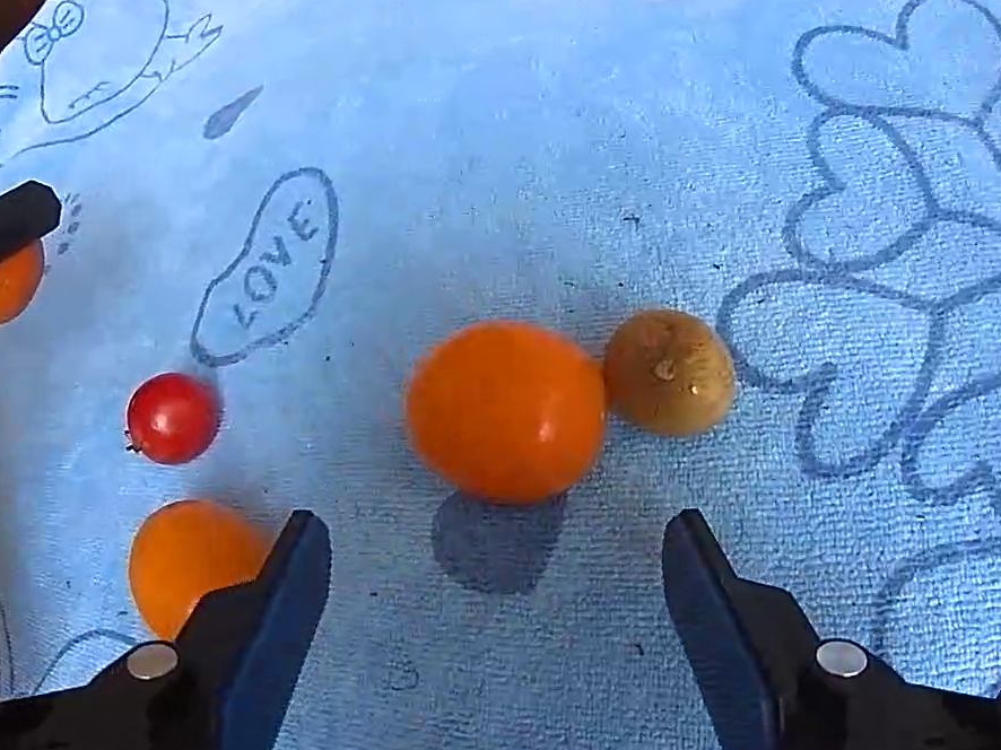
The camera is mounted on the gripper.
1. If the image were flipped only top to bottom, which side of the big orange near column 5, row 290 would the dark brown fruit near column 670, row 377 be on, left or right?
right
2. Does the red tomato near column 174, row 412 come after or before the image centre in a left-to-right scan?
before
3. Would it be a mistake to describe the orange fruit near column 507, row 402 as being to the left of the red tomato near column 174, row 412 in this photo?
yes
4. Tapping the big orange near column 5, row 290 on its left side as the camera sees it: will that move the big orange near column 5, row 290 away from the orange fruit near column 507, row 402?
no
